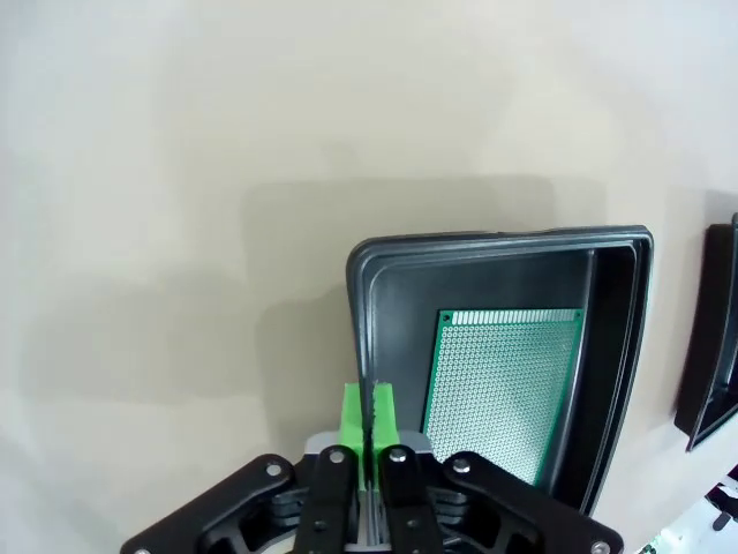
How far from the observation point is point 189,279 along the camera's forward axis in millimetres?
145

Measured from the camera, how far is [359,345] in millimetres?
122

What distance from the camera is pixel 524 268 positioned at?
0.16 meters

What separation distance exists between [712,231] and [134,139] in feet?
1.14

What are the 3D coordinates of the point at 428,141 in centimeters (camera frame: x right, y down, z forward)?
(2.3, -5.6, 15.9)

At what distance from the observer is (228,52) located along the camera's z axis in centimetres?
13.0

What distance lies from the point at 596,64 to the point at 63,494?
350mm

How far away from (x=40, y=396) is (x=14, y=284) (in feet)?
0.16

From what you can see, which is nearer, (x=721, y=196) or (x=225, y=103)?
(x=225, y=103)

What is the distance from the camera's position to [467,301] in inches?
6.23

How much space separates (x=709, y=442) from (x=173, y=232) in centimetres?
52.5

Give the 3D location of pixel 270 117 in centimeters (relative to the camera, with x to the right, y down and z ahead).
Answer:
(-3.6, -6.0, 14.0)

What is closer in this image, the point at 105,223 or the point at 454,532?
the point at 454,532

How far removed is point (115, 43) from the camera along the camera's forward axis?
0.12m

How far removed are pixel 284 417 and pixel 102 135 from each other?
5.32 inches

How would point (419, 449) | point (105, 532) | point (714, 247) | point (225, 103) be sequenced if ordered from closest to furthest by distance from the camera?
point (419, 449)
point (225, 103)
point (105, 532)
point (714, 247)

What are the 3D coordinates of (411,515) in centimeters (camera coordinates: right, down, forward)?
(0.9, 5.2, 8.3)

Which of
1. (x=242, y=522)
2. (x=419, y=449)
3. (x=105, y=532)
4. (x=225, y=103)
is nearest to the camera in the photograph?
(x=242, y=522)

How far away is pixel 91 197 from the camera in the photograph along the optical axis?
127 mm

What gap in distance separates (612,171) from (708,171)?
12.1 cm

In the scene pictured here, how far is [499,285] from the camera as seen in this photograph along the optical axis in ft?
0.53

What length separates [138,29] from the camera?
0.12 meters

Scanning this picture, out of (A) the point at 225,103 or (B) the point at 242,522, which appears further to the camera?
(A) the point at 225,103
